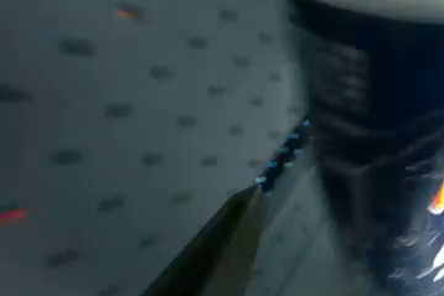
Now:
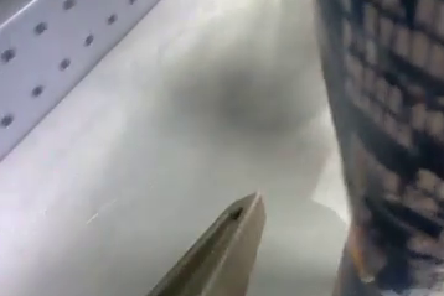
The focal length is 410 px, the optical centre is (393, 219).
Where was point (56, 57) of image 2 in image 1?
hidden
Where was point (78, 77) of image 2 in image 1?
hidden
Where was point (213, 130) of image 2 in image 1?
out of view
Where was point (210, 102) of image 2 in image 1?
out of view
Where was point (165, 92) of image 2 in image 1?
hidden
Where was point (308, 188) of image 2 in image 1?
out of view
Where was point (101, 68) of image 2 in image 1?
hidden
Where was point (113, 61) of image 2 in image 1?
hidden
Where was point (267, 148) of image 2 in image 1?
out of view
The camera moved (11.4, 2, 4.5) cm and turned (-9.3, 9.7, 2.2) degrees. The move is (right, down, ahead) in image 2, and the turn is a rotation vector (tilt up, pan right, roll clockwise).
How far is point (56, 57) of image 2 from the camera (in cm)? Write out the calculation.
Match in image 1: hidden, so can't triangulate
Estimated depth ≈ 24.7 cm
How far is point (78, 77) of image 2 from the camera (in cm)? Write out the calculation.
Match in image 1: hidden, so can't triangulate
Estimated depth ≈ 26.0 cm
